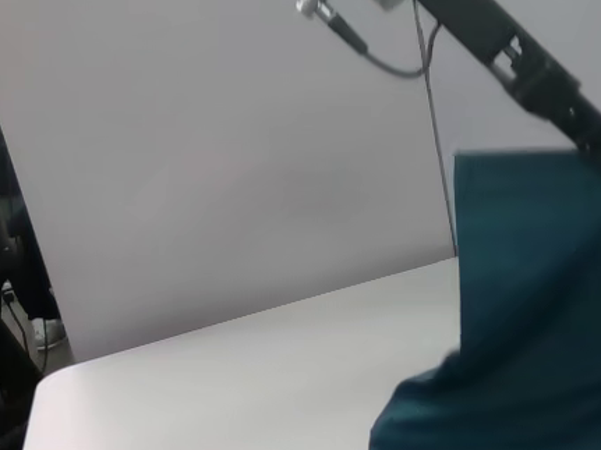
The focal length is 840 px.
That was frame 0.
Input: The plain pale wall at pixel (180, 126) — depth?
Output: 31.7 in
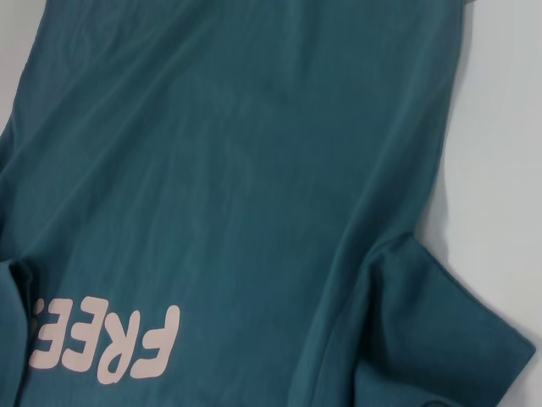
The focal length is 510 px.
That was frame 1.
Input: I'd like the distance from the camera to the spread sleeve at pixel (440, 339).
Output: 9.5 in
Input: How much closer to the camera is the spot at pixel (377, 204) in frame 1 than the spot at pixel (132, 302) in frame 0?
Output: 22.0 in
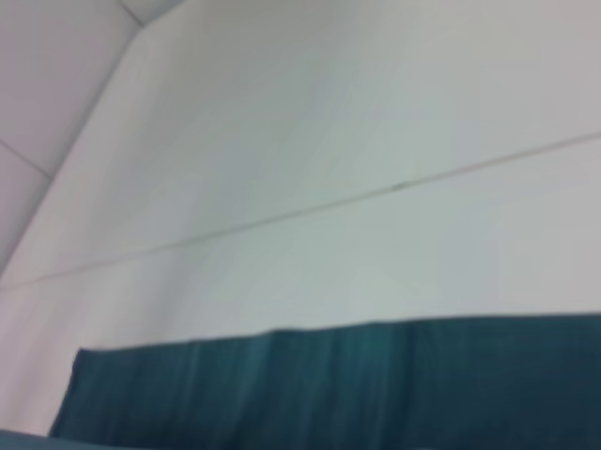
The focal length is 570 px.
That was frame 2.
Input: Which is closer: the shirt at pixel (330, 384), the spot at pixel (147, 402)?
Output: the shirt at pixel (330, 384)
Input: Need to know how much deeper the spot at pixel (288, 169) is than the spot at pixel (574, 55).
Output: 5.7 in
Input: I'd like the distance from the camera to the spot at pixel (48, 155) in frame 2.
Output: 39.6 in
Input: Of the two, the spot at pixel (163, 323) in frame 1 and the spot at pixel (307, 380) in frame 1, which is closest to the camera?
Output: the spot at pixel (307, 380) in frame 1
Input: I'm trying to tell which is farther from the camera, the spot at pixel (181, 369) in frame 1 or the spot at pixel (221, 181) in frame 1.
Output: the spot at pixel (221, 181) in frame 1
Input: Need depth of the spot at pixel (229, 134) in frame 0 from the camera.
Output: 32.2 in
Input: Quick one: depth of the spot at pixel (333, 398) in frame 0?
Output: 24.5 in
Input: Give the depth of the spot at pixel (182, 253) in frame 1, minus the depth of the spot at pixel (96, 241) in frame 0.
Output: -18.1 in
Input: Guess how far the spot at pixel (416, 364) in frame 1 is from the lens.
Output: 9.6 in
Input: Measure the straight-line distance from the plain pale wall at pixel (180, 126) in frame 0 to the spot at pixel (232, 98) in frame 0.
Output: 2.2 in
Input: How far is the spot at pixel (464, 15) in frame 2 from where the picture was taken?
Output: 19.5 in
